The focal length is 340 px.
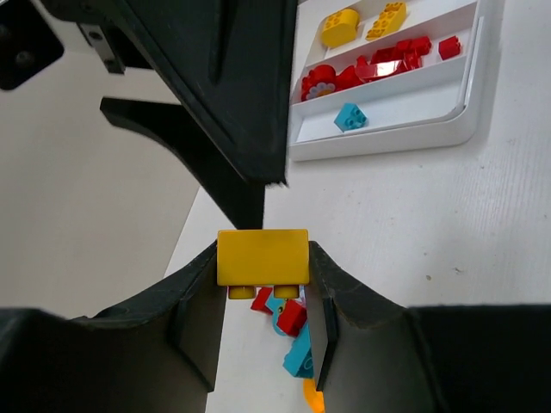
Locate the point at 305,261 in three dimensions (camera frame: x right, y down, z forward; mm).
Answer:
(9, 17, 115)

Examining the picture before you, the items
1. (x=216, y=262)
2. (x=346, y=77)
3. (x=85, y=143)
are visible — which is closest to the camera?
(x=216, y=262)

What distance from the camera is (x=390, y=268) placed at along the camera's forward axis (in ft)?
1.172

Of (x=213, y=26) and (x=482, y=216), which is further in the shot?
(x=482, y=216)

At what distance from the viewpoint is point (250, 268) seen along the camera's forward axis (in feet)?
0.371

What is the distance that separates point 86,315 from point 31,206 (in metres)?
0.192

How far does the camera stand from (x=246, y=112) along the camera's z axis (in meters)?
0.099

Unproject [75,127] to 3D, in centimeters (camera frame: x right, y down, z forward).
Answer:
(-31.9, -13.2, 52.5)

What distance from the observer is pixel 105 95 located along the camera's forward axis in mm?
557

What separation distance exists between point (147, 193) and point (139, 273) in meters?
0.145

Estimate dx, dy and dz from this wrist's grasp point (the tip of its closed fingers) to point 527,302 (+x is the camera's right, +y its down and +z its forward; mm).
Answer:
(207, 57, 120)

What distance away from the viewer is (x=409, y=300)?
0.331 meters

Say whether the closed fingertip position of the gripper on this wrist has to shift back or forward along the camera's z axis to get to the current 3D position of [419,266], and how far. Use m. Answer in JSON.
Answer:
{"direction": "forward", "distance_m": 0.188}

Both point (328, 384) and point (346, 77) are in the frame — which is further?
point (346, 77)

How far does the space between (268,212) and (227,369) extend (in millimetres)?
228

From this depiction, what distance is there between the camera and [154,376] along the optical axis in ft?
0.213

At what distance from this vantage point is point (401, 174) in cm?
39.6

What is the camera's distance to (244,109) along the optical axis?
10.0 cm

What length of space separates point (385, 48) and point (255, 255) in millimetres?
462

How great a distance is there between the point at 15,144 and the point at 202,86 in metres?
0.514

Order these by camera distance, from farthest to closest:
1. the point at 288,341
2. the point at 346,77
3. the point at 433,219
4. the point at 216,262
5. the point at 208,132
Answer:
the point at 346,77, the point at 288,341, the point at 433,219, the point at 216,262, the point at 208,132

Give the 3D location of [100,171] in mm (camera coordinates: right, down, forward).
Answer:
(-294, -66, 554)

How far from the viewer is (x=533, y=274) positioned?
0.274 m

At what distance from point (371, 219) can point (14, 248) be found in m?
0.493

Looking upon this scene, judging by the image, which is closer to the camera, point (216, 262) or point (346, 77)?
point (216, 262)

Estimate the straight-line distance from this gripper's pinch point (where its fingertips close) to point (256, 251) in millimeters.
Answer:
35

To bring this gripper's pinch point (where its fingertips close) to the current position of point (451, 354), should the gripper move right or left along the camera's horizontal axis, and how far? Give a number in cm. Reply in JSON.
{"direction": "right", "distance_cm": 2.2}
